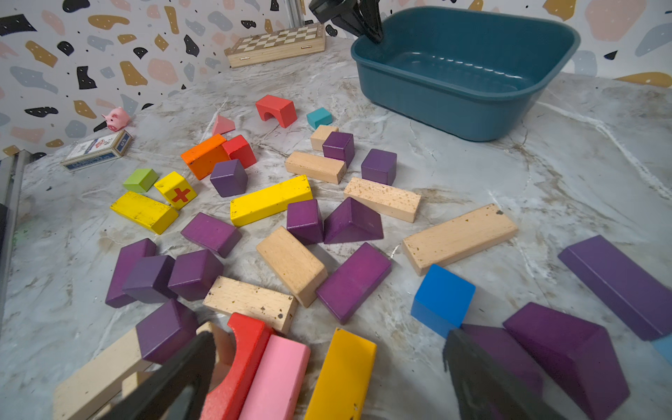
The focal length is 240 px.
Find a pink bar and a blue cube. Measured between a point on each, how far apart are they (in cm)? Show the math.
Pink bar: at (271, 398), depth: about 14.3 cm
Blue cube: at (444, 295), depth: about 15.4 cm
Offset in the image plane: about 12.3 cm
Depth offset = 15.4 - 14.3 = 1.1 cm
Total distance = sqrt(offset in the image plane^2 + depth offset^2) = sqrt(12.3^2 + 1.1^2) = 12.3 cm
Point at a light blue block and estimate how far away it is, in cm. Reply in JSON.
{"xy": [320, 117], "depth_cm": 35.5}
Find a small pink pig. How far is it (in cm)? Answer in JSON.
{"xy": [117, 118], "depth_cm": 47.1}
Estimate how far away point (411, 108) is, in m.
0.308
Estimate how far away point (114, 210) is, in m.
0.294
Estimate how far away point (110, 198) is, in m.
0.333
